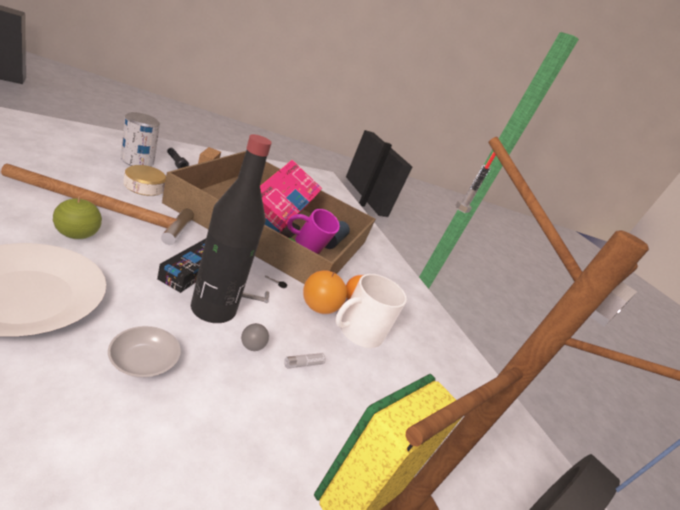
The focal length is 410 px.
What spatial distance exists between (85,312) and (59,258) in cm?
13.2

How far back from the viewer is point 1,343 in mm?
507

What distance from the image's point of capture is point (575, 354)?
2.352 metres

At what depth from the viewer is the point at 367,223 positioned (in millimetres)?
1062

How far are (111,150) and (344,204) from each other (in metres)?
0.587

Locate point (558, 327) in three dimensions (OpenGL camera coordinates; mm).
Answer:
(172, -57, -325)

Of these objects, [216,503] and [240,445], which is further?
[240,445]

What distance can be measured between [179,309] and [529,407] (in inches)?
66.53

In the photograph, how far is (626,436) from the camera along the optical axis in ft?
6.209

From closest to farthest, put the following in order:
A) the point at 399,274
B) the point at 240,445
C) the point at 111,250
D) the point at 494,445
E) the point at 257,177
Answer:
the point at 240,445
the point at 257,177
the point at 494,445
the point at 111,250
the point at 399,274

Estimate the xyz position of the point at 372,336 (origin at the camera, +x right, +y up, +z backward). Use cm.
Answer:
(5.8, -14.4, -73.4)

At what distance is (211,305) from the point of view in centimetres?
64.2

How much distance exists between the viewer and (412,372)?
737 millimetres

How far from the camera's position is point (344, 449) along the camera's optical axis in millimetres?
271

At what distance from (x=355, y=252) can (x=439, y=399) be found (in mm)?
746

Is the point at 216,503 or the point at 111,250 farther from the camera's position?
the point at 111,250

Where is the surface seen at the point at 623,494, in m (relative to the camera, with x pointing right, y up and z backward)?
(1.090, -0.920, -1.584)

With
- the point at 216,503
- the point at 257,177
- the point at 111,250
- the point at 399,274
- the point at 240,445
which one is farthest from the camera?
the point at 399,274

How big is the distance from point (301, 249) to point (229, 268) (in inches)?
8.78

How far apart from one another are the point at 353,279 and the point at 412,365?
0.653ft

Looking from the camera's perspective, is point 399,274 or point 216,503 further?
point 399,274

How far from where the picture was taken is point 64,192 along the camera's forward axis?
77.9 cm

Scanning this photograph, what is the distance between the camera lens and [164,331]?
0.587 meters
